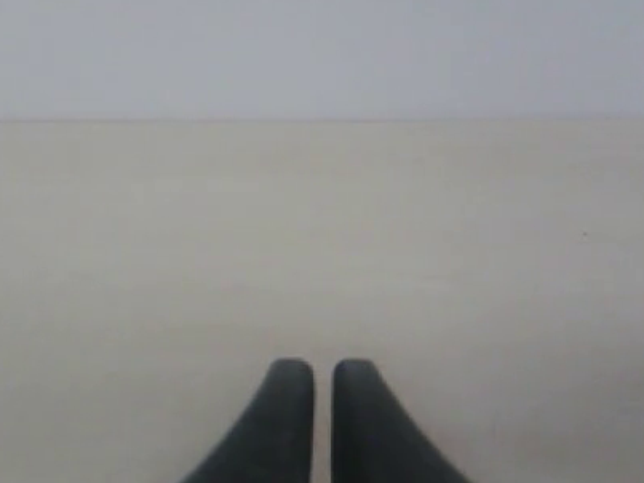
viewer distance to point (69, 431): 37.8 centimeters
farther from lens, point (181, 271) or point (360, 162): Point (360, 162)
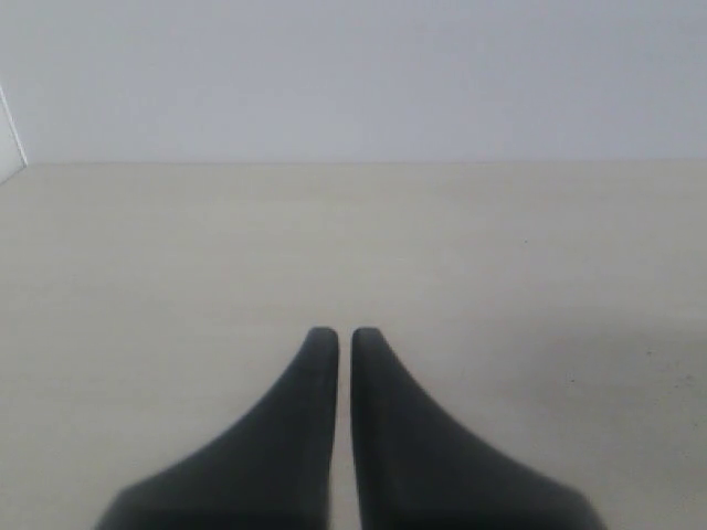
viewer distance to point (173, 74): 63.1 centimeters
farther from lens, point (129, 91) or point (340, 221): Point (129, 91)
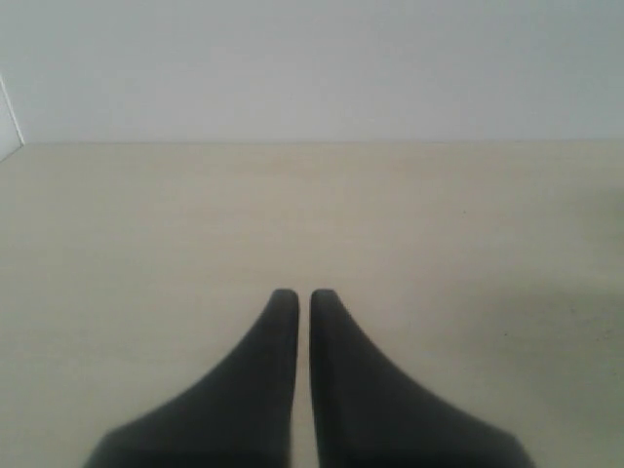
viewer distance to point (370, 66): 61.9 centimeters
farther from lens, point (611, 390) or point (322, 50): Point (322, 50)
